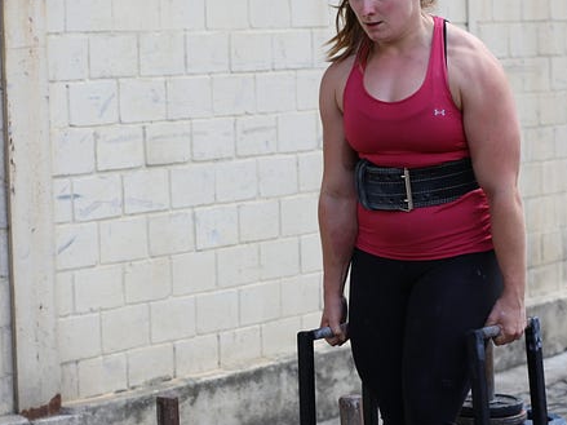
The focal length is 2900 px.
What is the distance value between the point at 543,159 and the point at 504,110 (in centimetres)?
848

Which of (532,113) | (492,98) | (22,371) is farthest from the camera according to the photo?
(532,113)

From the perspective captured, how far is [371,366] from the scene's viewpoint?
29.3ft

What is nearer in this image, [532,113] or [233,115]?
[233,115]

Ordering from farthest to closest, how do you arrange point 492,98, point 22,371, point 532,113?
point 532,113 → point 22,371 → point 492,98

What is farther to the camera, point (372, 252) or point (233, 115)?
point (233, 115)

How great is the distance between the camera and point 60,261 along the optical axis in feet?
39.8

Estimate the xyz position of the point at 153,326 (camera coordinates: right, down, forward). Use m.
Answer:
(-0.58, 0.50, 12.85)

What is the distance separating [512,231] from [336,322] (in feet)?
2.79

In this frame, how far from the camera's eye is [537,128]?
16915mm

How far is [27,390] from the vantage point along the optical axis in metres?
11.8

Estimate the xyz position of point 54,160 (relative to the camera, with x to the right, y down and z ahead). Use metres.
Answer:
(-0.95, -0.21, 12.05)

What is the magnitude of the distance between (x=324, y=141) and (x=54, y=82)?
3141mm

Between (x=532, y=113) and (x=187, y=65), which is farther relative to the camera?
(x=532, y=113)

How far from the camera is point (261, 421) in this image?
13452 millimetres

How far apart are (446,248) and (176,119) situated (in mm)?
4464

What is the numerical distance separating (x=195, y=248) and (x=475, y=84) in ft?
16.0

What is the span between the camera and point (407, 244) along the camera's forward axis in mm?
8722

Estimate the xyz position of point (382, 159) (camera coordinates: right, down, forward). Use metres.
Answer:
(0.30, -0.16, 8.72)

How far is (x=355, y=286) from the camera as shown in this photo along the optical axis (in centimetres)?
904

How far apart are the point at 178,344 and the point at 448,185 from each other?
14.9 feet

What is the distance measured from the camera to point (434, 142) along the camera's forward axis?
853cm

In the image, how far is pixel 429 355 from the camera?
8.58 m
